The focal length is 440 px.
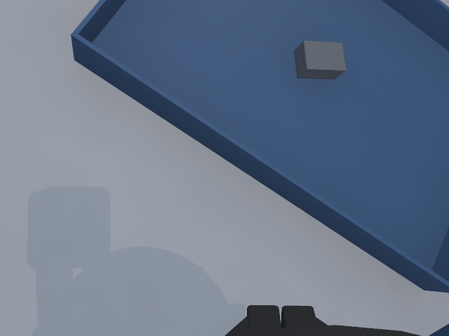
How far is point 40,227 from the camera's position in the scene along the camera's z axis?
0.705 ft

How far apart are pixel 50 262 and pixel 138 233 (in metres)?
0.043

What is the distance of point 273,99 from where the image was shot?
0.258m

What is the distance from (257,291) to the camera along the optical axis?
23.7 cm

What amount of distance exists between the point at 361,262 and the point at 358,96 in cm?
10.2

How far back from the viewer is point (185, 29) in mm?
252

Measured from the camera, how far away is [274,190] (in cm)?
24.7

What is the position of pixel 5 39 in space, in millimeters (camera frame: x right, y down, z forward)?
(-111, -65, 228)

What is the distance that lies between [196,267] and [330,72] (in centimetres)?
13.6

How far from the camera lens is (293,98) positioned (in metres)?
0.262

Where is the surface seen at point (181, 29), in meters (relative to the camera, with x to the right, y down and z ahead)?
(-0.024, -0.078, 0.251)

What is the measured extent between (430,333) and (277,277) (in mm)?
102

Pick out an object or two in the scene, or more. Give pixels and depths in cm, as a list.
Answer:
- tray [342, 135]: 26.6 cm
- block [319, 60]: 25.5 cm

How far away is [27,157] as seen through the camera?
8.64 inches

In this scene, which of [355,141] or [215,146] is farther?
[355,141]

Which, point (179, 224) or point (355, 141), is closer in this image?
point (179, 224)

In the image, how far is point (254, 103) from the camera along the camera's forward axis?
0.834 feet
